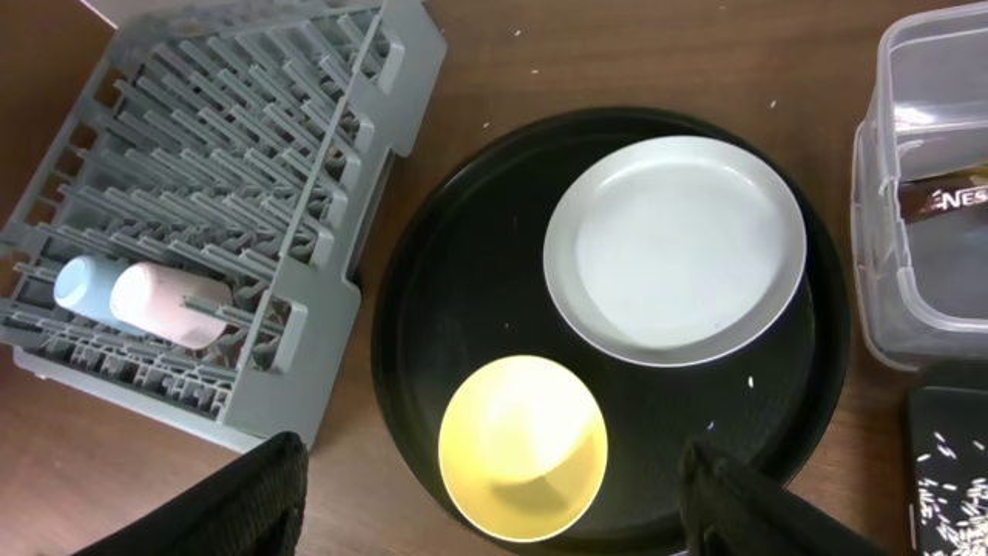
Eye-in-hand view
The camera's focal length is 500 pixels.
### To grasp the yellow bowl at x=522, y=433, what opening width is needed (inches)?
4.7 in.

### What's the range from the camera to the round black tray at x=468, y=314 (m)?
0.443 m.

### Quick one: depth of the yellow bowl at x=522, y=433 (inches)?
15.0 in.

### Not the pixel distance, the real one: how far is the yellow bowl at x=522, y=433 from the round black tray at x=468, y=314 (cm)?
11.5 cm.

